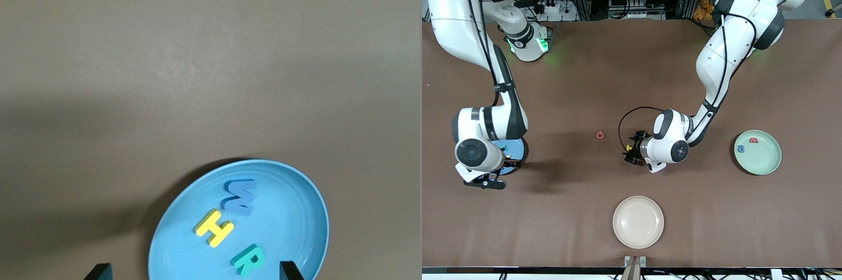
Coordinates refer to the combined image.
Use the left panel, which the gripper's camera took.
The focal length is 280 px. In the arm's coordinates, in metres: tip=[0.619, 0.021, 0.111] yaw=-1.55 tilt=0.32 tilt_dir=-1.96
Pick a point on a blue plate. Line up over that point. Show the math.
Blue plate: at (272, 213)
Going straight down, the gripper lands at: (171, 205)
Error right in the image ≈ 0.113 m
Error up in the image ≈ -0.031 m
Image right, in the arm's axes = (cos(yaw), sin(yaw)) = (cos(-1.55), sin(-1.55)) = (0.021, -1.000)
Image up, in the arm's axes = (-sin(yaw), cos(yaw)) = (1.000, 0.021)
Move = error right * image right + error up * image up = 0.113 * (0.021, -1.000) + (-0.031) * (1.000, 0.021) = (-0.029, -0.114) m
Goal = tip + move = (0.619, 0.021) + (-0.029, -0.114) = (0.590, -0.093) m
Distance to move = sqrt((-0.029)^2 + (-0.114)^2) = 0.118 m
Lined up before moving (within 0.02 m)? 0.118 >= 0.02, so no
